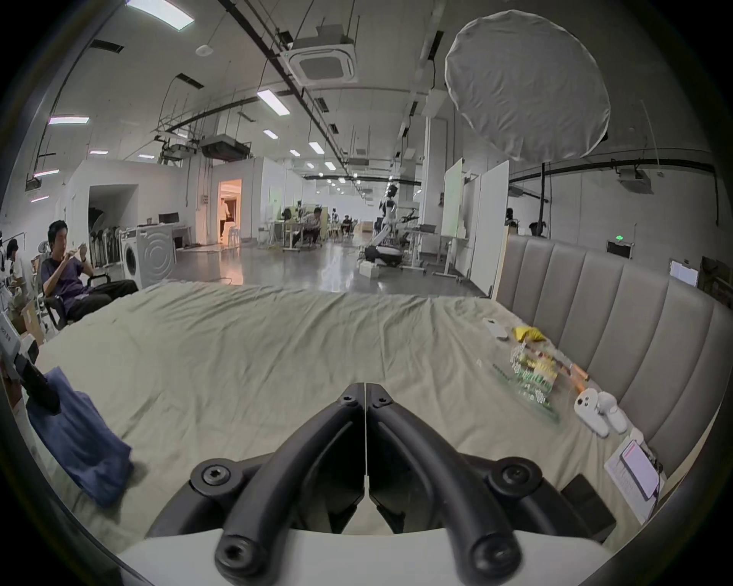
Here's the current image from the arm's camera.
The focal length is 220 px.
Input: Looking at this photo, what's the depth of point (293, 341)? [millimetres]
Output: 561 millimetres
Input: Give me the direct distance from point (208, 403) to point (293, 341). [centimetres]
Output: 28.7 centimetres
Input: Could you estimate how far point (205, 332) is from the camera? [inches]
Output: 21.0 inches
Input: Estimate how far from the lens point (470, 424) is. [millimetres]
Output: 320 millimetres
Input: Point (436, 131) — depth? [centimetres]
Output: 470.4 centimetres
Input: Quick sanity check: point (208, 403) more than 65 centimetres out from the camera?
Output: No
